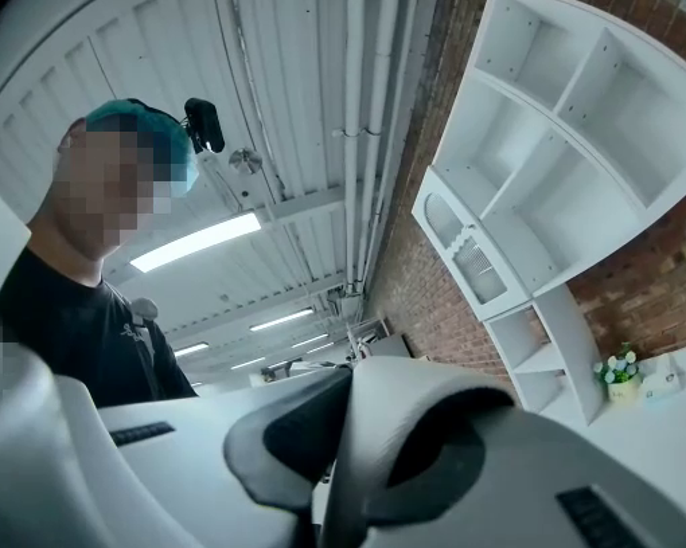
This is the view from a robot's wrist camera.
Does pixel <441, 253> fall at a range of less than 0.6 metres from the camera? Write 1 for yes and 0 for no. 0
Okay, pixel <301, 156> versus pixel <261, 140>: which one's closer to the camera? pixel <261, 140>
If I'm looking through this camera, how far away is pixel <427, 284>? Give it in meters. Roughly is fine. Leave out the unit. 1.8
Estimate the distance from the camera to pixel <221, 262>. Give it in meters. Roughly is fine. Leave out the unit. 2.4
Find how much deeper pixel <404, 351> is than pixel <406, 187> in this image. Give it in meters. Roughly is fine. Leave out the unit. 1.1
For the log: distance between pixel <427, 284> and pixel <404, 351>? Give it in meters. Roughly is fine. Leave out the unit. 1.4
Report the point-to-point distance between pixel <441, 253> and pixel <261, 140>. Give it in meters. Roughly is fine. Leave out the unit. 1.5
Give the 3D distance separating pixel <301, 156> and pixel <221, 262>. Give it in meters. Roughly is fine. Leave out the unit. 1.7
